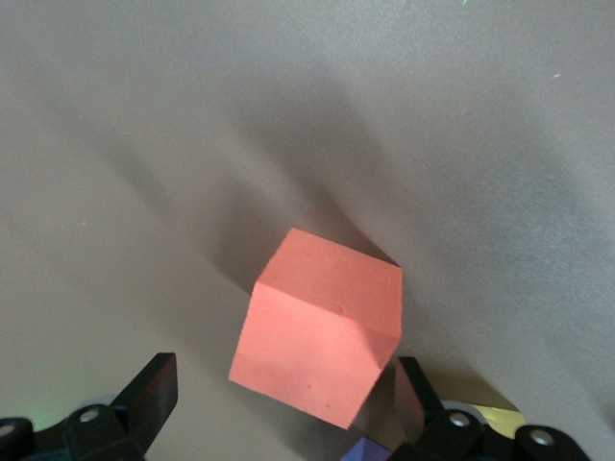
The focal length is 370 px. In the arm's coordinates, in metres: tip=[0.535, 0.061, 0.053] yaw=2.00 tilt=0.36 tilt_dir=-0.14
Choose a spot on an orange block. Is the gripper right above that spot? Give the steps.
Orange block: at (321, 333)
Going straight down, the gripper lands at: (288, 372)
Error right in the image: about 0.015 m
Error up in the image: about 0.024 m
Image right, in the arm's axes = (cos(yaw), sin(yaw)) = (cos(2.00), sin(2.00)) = (-0.416, 0.909)
Image up, in the arm's axes = (-sin(yaw), cos(yaw)) = (-0.909, -0.416)
Move = error right * image right + error up * image up = 0.015 * (-0.416, 0.909) + 0.024 * (-0.909, -0.416) = (-0.028, 0.004) m
Target = tip + move = (0.535, 0.061) + (-0.028, 0.004) = (0.507, 0.065) m
Length of the move = sqrt((-0.028)^2 + 0.004^2) = 0.028 m
Lined up (within 0.02 m)? 0.028 >= 0.02, so no
